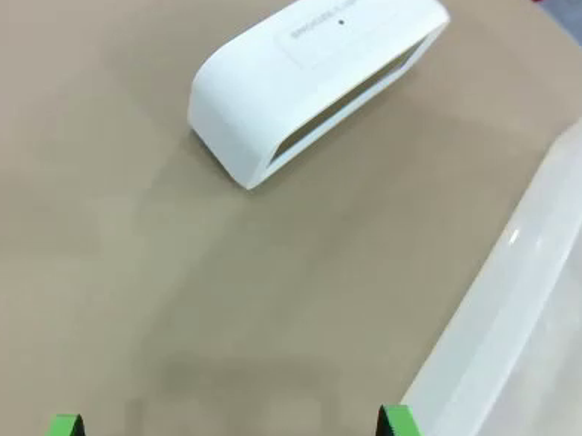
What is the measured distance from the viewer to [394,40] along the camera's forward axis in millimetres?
243

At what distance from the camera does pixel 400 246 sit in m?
0.297

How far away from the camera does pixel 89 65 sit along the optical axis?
0.900 feet

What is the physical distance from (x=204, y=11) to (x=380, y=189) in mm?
146

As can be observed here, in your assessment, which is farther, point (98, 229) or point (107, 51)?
point (107, 51)

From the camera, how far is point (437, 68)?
1.103ft

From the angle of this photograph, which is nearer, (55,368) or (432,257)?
(55,368)

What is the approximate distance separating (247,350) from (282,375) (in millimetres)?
22

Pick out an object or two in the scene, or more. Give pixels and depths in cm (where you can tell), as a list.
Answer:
- bare clock [319, 46]: 23.0 cm
- clear plastic bin [579, 349]

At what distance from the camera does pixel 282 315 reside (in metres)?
0.270

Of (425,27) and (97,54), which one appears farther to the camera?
(97,54)

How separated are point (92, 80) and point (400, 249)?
192 mm

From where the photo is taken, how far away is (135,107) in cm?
27.6

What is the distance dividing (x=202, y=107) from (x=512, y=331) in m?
0.163

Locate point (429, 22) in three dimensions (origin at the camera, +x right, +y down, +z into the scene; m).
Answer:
(0.070, -0.097, 0.252)

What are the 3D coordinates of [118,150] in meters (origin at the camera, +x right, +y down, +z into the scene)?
(-0.088, -0.036, 0.267)

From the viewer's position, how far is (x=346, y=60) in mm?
232

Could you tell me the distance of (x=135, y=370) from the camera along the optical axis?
244 mm
